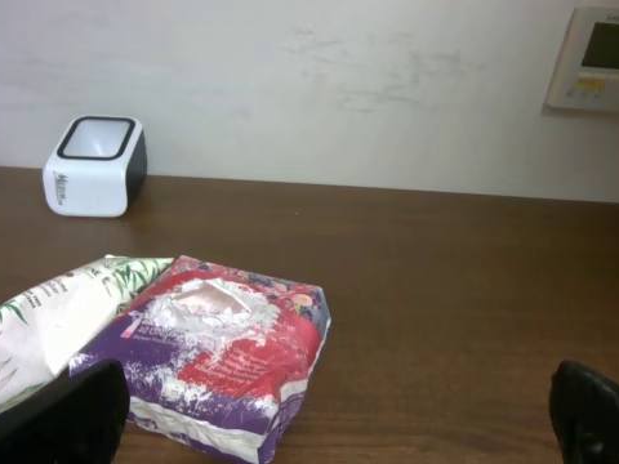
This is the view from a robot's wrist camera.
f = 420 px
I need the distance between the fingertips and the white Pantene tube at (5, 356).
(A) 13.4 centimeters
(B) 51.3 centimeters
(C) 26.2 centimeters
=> (C) 26.2 centimeters
